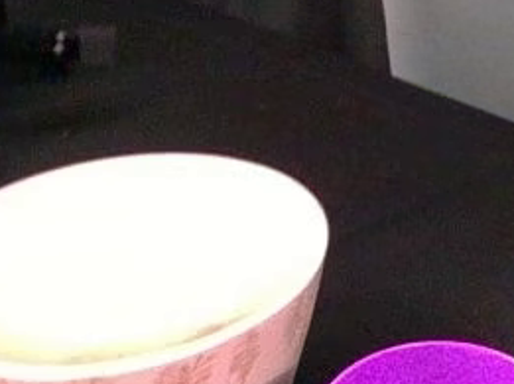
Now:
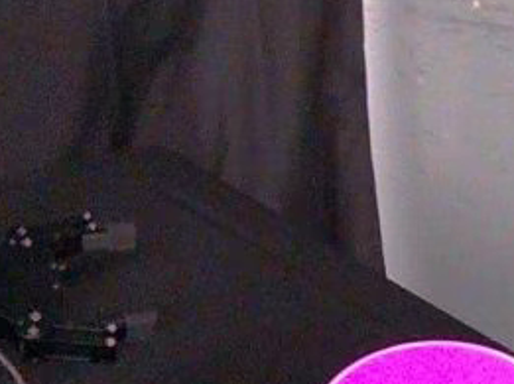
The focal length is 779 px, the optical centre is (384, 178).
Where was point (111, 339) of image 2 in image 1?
[59, 46]
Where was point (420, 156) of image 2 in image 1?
[436, 5]
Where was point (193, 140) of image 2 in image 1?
out of view
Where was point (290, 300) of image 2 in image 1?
[285, 94]
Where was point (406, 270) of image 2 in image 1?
hidden
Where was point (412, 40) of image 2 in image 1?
out of view
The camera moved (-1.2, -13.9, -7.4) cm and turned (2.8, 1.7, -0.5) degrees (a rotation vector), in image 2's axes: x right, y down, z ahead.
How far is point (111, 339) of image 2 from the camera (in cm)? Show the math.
Same point in image 1: (59, 46)
Lens distortion: small
Without the rotation = (59, 46) rotated by (-2.8, -1.7, 0.5) degrees = (35, 80)
Disparity in y = 80 - 339 = -259 px
Pixels from centre = 80 - 178 = -98 px
Depth = (focal length * move down - pixels from centre * move ahead) / disparity = (779 * (-13.9) - (-98) * (-7.4)) / (-259) = (-10828.1 - 725.2) / (-259) = -11553.3 / (-259) = 44.6 cm
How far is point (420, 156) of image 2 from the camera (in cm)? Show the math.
Same point in image 1: (436, 5)
Lens distortion: small
Without the rotation = (436, 5) rotated by (-2.8, -1.7, 0.5) degrees = (414, 45)
Disparity in y = 45 - 156 = -111 px
Pixels from centre = 45 - 178 = -133 px
Depth = (focal length * move down - pixels from centre * move ahead) / disparity = (779 * (-13.9) - (-133) * (-7.4)) / (-111) = (-10828.1 - 984.2) / (-111) = -11812.3 / (-111) = 106.4 cm
